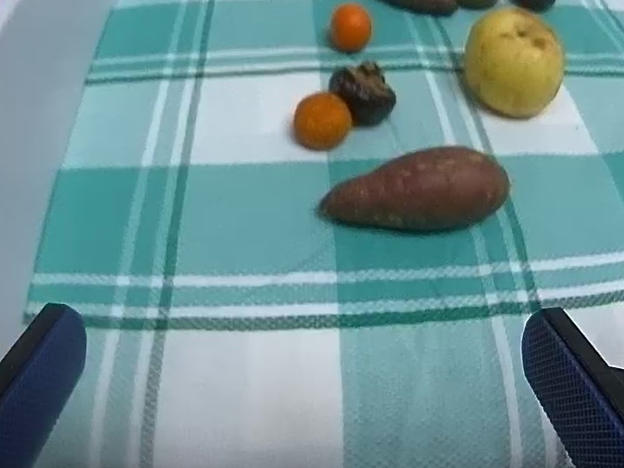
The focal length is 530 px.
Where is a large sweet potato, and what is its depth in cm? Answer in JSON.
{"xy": [414, 190], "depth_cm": 23.8}
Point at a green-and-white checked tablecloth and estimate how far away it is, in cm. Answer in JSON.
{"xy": [393, 277], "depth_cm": 23.9}
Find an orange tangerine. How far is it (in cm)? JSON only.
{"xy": [321, 121], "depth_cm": 28.4}
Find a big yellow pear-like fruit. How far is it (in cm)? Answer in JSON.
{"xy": [514, 63], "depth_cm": 28.6}
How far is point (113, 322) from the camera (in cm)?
22.4
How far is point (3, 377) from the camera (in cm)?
7.6
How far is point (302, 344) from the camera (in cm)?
21.8
